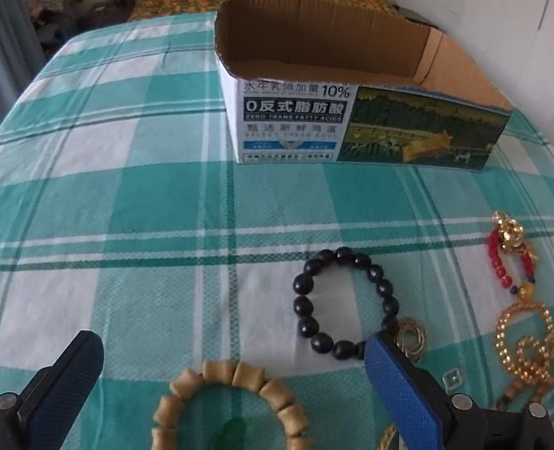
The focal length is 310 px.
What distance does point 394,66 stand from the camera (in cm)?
39.0

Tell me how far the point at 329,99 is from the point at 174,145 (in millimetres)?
141

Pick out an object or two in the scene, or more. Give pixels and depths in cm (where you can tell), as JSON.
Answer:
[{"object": "green checked tablecloth", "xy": [113, 213], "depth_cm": 21.4}, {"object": "black bead bracelet", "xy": [340, 300]}, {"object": "tan wooden bead bracelet", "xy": [298, 437]}, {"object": "open cardboard box", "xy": [337, 76]}]

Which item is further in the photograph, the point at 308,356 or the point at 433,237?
the point at 433,237

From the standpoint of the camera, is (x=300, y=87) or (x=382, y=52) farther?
(x=382, y=52)

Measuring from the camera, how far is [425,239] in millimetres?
232

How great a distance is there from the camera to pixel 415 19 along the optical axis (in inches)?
75.67

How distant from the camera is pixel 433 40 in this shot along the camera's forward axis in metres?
0.343

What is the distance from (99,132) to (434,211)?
0.328m

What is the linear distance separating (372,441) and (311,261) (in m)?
0.119

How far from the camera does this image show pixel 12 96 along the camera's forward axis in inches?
42.29

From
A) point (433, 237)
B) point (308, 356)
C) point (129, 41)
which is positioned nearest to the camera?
point (308, 356)

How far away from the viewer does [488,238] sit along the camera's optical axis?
0.795 feet

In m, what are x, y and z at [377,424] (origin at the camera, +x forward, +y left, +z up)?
(0.148, -0.062, -0.112)

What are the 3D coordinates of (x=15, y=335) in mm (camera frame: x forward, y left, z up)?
(146, 173, -73)

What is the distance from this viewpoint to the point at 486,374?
169mm

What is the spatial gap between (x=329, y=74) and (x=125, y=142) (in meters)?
0.266

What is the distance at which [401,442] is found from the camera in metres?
0.136
